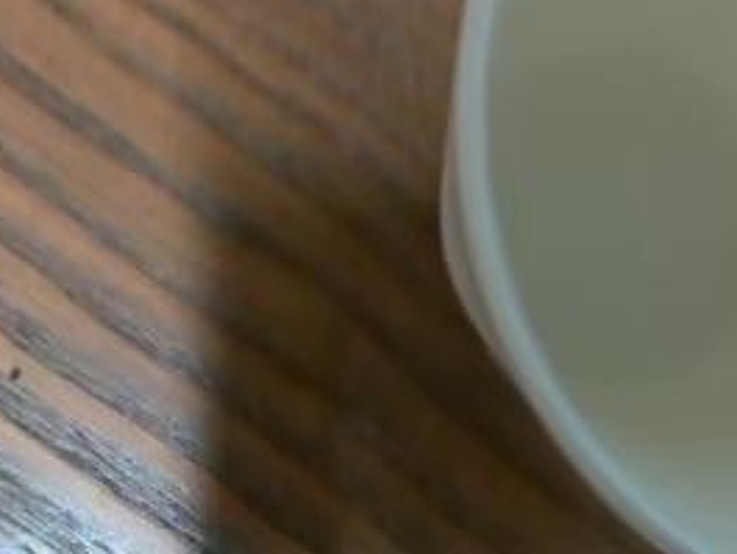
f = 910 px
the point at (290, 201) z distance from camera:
0.142 metres
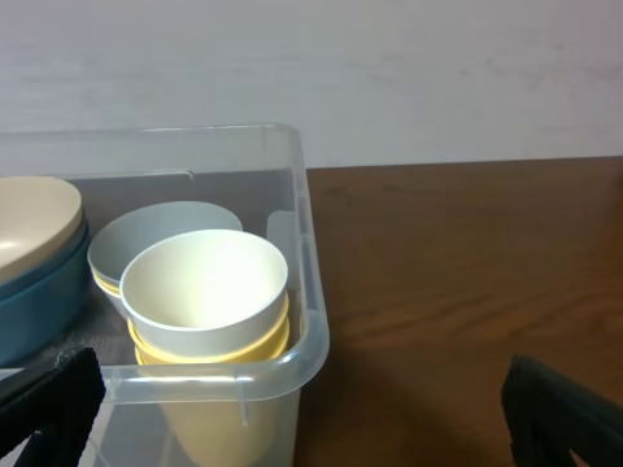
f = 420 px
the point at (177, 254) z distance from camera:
0.217 metres
